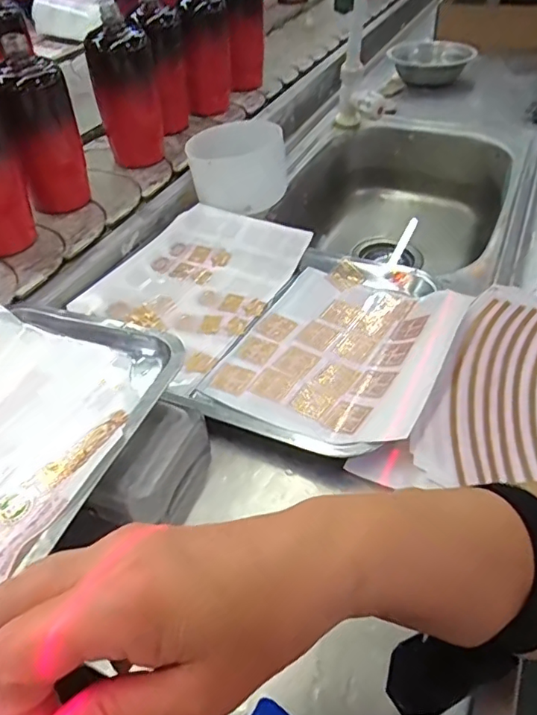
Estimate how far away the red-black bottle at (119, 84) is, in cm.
76.3
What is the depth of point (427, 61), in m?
1.16
